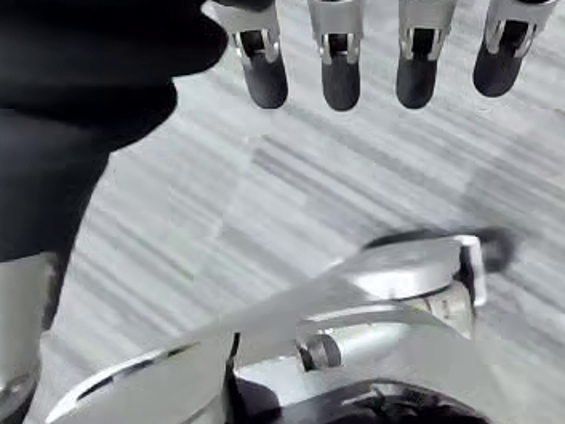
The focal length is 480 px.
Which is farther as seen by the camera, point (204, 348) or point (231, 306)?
point (231, 306)

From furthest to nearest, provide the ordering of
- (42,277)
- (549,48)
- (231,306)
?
(231,306)
(549,48)
(42,277)

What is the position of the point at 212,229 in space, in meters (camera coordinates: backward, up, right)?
(-0.734, -0.025, -0.100)

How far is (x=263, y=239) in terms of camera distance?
69.3cm

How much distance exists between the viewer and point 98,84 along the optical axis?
0.060 meters

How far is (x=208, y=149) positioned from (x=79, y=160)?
2.215 ft

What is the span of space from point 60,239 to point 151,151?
708 mm

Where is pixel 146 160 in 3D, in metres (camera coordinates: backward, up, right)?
(-0.787, 0.080, -0.205)

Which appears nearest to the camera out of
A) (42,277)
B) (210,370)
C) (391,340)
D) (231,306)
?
(42,277)

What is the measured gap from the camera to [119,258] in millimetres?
810

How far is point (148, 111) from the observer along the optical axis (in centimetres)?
7.4

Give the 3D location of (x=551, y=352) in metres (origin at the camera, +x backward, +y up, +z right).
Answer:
(-0.528, -0.167, 0.315)

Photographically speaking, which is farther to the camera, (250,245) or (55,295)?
(250,245)

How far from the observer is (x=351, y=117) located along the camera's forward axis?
2.071 ft

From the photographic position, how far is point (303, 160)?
66.4cm

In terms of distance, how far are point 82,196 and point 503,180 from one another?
54.1 cm

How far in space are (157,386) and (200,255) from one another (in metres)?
0.601

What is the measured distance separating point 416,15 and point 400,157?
0.464m

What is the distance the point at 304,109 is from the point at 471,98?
0.733ft

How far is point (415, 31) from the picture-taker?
16.7 cm

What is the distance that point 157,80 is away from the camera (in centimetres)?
6.6

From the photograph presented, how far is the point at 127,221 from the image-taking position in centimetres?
80.4

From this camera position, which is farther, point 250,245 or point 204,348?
point 250,245
